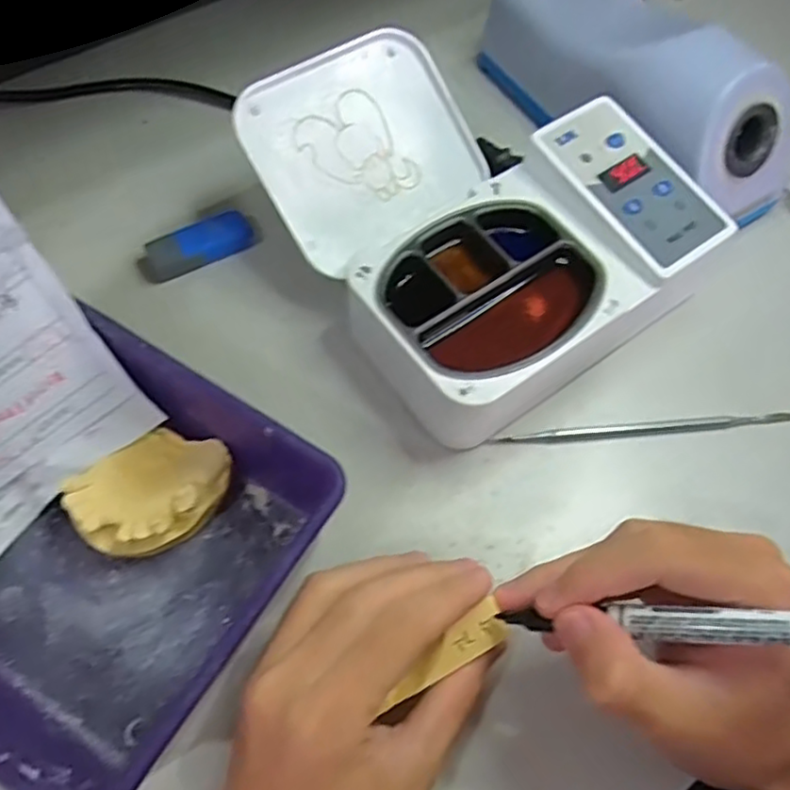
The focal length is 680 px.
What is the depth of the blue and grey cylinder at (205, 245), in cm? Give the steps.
Opposite edges: (139, 267), (252, 222)
Actual span ≈ 7.3 cm
Apparent span = √((252 − 139)² + (267 − 222)²) = 122 px
Depth = focal length × actual span / apparent span = 680 × 7.3 / 122 = 40.7 cm
